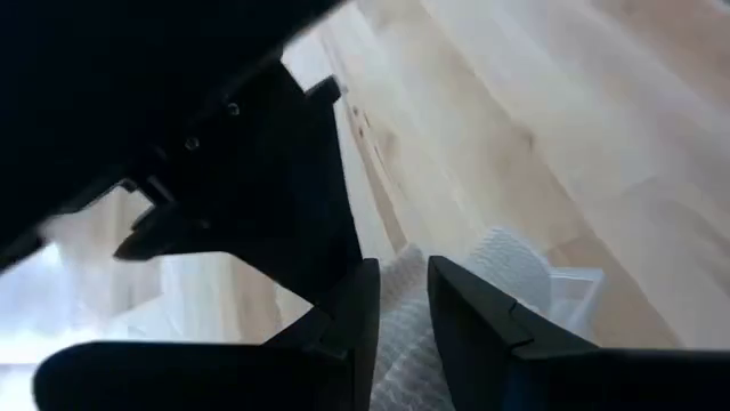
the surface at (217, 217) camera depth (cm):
9.6
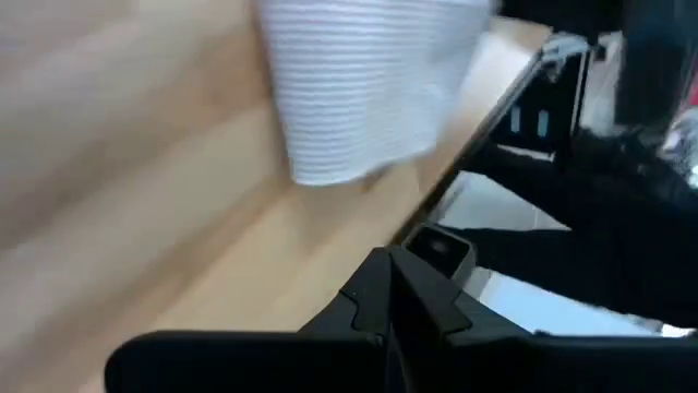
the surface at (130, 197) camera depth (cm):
11.3
